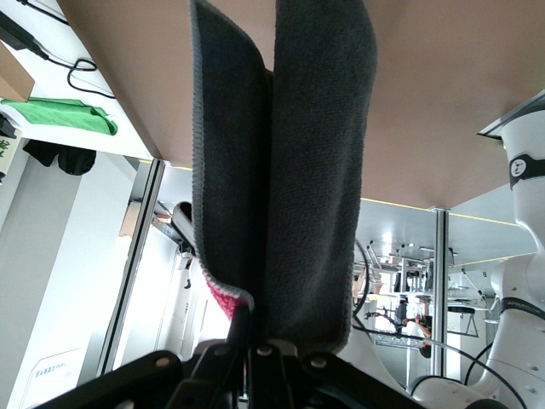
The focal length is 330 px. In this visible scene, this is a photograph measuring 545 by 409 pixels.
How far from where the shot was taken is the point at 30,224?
2.33 meters

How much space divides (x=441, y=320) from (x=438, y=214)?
0.44 m

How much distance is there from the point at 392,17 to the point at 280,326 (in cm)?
55.3

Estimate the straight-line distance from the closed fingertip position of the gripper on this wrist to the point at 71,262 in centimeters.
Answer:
279.7

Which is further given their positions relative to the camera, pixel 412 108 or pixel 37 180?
pixel 37 180

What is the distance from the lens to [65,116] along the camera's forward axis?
102.5cm

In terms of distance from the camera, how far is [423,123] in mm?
793

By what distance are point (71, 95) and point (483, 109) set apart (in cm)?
104.8

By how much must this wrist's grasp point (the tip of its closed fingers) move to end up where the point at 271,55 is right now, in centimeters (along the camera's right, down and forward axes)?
(0.4, -35.8, 48.9)

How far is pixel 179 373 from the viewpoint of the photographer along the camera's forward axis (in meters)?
0.11

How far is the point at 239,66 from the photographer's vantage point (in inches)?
6.11

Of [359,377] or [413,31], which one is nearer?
[359,377]

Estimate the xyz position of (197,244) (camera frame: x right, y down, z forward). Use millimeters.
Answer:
(-33, 16, 142)

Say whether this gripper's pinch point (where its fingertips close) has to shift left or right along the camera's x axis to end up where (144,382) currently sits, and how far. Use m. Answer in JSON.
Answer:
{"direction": "left", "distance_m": 0.029}

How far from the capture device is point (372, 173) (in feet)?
3.67

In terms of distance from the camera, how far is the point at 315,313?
0.15 m

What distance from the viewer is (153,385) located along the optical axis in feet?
0.33

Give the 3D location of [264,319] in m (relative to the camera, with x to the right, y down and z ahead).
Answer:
(-0.005, 0.051, 0.147)

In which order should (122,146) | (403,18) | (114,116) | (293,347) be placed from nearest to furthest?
1. (293,347)
2. (403,18)
3. (114,116)
4. (122,146)

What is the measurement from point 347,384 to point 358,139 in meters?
0.11

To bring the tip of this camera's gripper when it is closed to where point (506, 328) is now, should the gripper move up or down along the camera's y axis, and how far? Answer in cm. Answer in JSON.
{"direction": "down", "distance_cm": 17.0}

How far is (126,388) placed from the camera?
0.10 meters

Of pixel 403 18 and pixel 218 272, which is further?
pixel 403 18

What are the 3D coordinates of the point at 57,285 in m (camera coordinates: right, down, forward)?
(-1.564, 0.576, 2.351)

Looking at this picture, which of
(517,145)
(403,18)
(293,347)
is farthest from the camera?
(517,145)

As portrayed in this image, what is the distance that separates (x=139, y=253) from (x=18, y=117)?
605 millimetres

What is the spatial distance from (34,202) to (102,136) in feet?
5.51
